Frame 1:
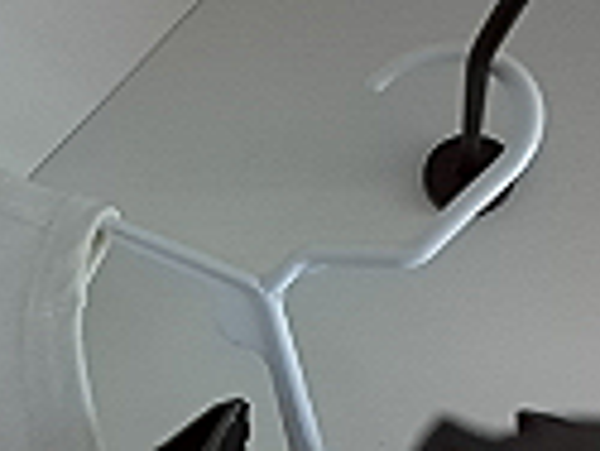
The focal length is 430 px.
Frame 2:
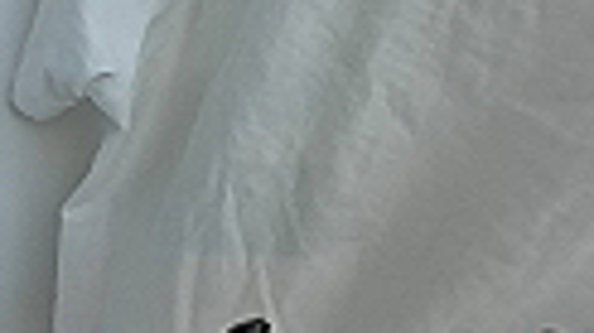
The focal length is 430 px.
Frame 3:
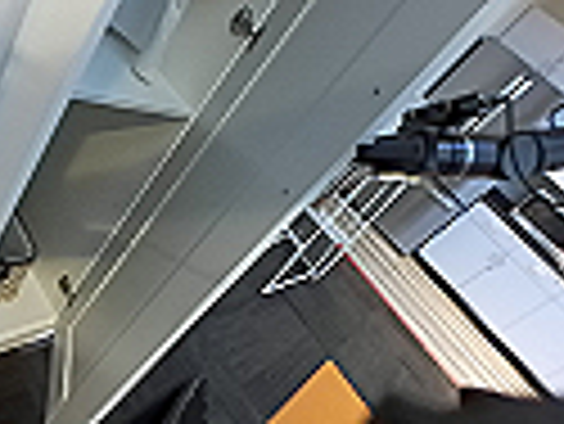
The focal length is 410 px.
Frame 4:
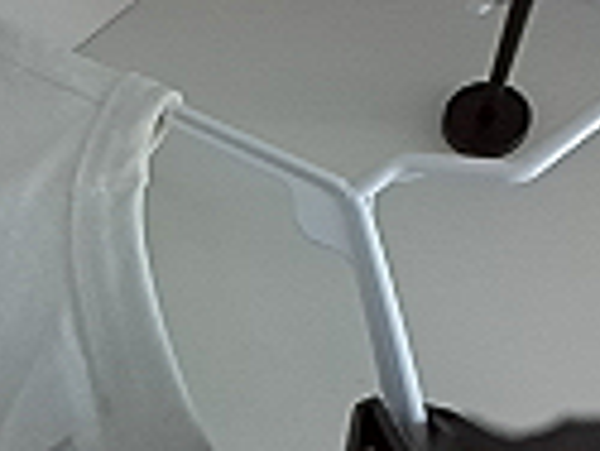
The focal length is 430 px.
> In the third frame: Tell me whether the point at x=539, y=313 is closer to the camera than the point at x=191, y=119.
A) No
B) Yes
A)
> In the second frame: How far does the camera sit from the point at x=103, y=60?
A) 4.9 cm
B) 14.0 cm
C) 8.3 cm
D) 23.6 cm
D)
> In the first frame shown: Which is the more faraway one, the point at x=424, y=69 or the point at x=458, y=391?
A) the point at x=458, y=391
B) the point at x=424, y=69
B)
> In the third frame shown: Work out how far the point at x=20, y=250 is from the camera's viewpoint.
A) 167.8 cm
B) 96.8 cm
B)
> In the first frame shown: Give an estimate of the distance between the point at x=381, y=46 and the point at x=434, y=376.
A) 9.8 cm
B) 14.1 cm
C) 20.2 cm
C)
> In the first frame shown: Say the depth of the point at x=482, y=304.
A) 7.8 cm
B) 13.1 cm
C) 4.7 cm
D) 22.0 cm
D)
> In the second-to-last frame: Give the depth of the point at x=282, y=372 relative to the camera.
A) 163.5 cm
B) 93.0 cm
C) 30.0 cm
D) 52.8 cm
A)
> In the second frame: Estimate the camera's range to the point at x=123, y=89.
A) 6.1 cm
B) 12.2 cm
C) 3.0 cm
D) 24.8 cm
D)
